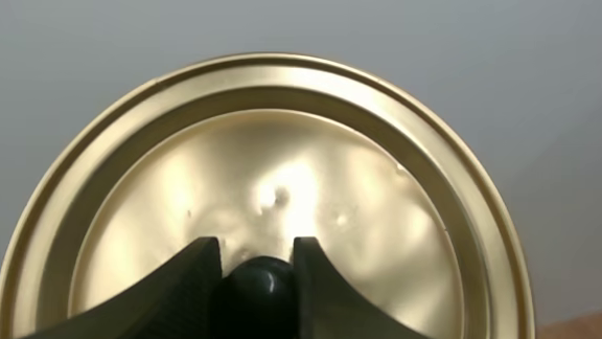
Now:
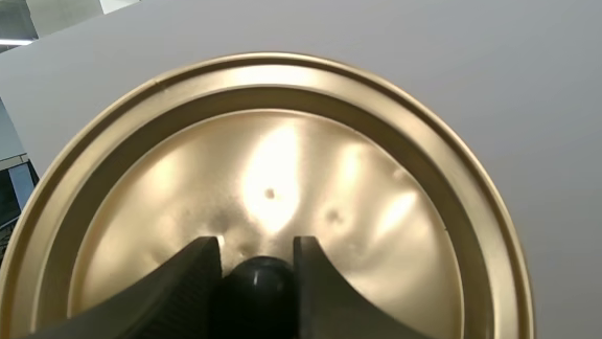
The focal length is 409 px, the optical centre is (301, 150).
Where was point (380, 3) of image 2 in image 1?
out of view
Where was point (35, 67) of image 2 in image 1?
out of view
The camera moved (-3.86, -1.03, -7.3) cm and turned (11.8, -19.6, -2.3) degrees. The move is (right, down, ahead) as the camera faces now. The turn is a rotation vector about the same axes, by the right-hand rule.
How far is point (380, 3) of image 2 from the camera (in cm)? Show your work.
Match in image 1: out of view, so can't triangulate
Estimated depth ≈ 46.3 cm
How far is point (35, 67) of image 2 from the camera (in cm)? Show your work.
Match in image 1: out of view, so can't triangulate
Estimated depth ≈ 56.8 cm
